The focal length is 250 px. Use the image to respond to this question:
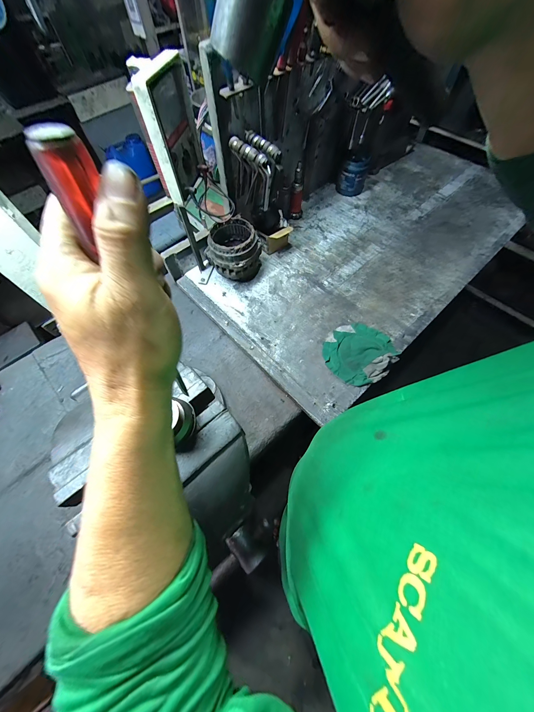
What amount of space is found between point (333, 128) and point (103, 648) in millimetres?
1076

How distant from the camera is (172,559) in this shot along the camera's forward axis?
161 millimetres

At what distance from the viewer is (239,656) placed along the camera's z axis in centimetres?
89.2

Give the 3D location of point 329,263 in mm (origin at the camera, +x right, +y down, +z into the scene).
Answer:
(183, -270, 744)

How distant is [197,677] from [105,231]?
0.850ft

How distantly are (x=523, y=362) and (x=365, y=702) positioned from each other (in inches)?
10.03

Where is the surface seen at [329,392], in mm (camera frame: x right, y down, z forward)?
(141, 82, 571)

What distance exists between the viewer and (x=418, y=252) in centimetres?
75.2

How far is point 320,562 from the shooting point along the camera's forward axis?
8.63 inches

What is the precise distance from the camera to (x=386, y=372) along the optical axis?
1.920ft

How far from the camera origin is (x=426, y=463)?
211 mm

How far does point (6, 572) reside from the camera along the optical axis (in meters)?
0.48

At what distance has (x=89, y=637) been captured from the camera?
13.5cm

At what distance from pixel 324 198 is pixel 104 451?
3.284 feet

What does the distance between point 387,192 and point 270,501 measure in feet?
4.41

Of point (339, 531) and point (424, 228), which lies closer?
point (339, 531)

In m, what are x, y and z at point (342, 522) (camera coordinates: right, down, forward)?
(0.065, 0.144, 0.219)

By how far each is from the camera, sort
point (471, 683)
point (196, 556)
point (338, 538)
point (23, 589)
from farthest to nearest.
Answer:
1. point (23, 589)
2. point (338, 538)
3. point (196, 556)
4. point (471, 683)

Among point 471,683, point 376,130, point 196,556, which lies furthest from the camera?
point 376,130

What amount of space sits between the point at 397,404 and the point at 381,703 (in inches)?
8.77

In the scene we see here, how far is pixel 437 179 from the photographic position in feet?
2.98

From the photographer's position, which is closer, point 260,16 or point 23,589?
point 260,16

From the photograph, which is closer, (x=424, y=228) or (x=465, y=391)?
(x=465, y=391)
